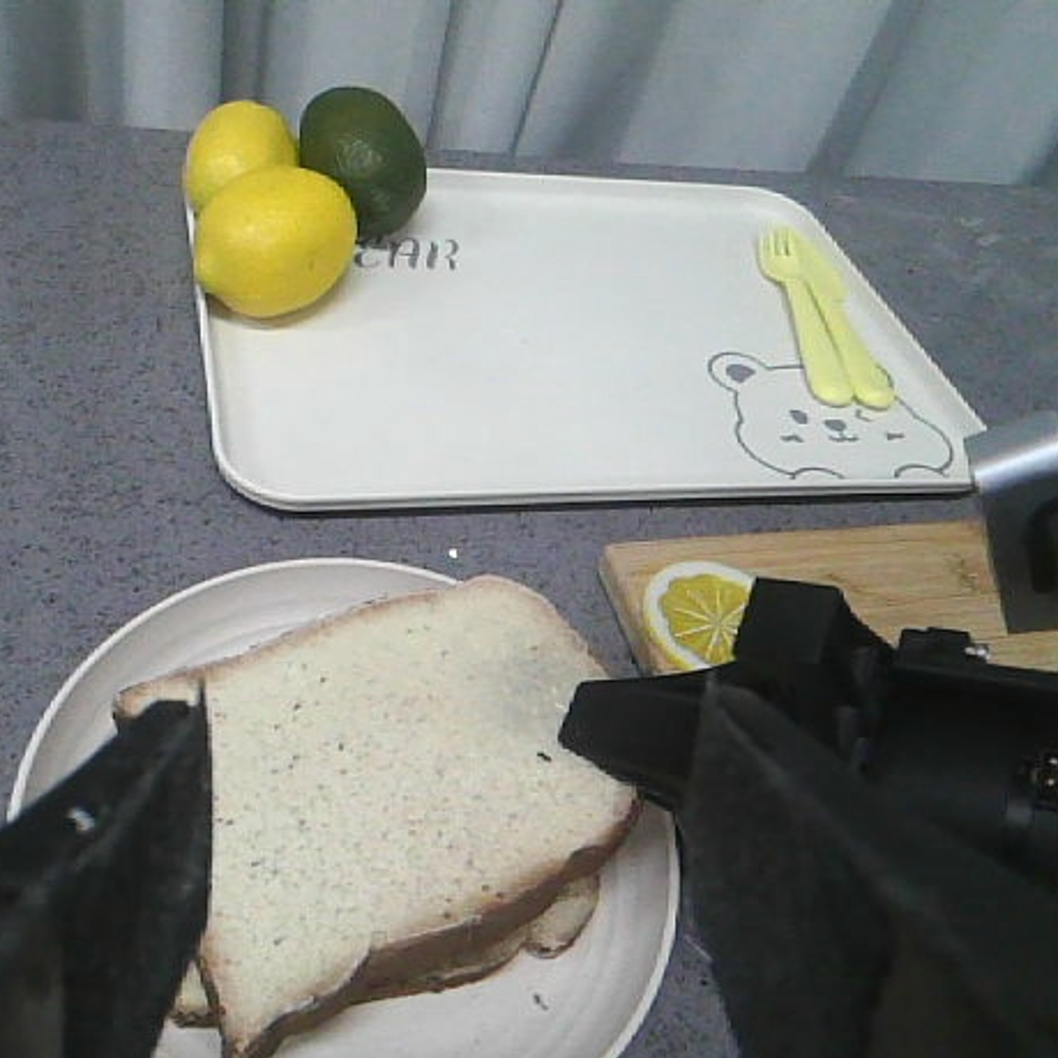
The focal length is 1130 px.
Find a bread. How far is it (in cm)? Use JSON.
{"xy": [406, 812], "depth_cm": 31.8}
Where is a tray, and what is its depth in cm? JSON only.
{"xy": [565, 339], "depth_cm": 57.0}
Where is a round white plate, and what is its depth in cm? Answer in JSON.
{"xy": [529, 1036], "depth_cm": 32.3}
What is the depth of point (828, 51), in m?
0.742
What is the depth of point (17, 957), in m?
0.072
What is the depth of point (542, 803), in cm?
32.5
